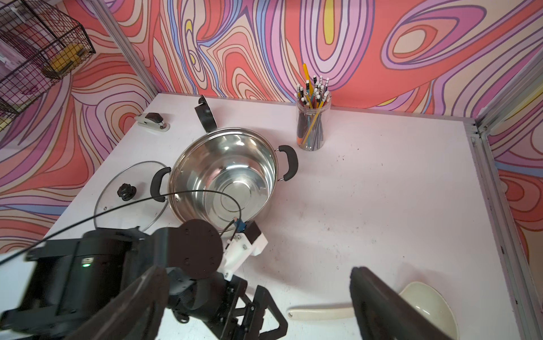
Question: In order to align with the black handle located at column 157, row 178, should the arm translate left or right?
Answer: left

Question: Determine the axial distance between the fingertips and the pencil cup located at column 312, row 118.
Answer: 42.2cm

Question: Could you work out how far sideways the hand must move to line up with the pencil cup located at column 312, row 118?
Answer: 12.2cm to the right

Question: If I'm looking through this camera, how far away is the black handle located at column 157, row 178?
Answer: 45.3cm

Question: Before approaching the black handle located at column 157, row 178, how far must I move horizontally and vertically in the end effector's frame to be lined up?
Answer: 25.3cm to the left and 13.2cm down

